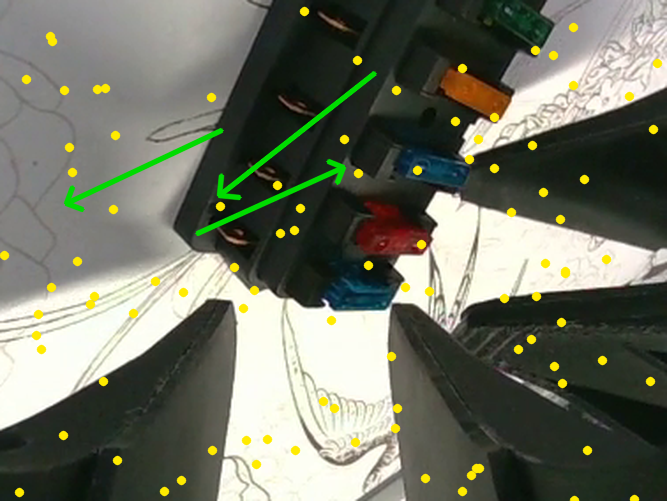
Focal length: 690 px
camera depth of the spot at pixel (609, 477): 45 millimetres
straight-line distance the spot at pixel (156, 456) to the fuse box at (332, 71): 78 millimetres
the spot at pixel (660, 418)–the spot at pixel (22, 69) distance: 149 millimetres
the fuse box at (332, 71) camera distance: 129 millimetres
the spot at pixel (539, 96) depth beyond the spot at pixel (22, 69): 108 millimetres
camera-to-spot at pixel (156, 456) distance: 83 millimetres
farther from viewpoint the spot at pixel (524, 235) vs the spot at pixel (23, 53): The spot at pixel (524, 235)
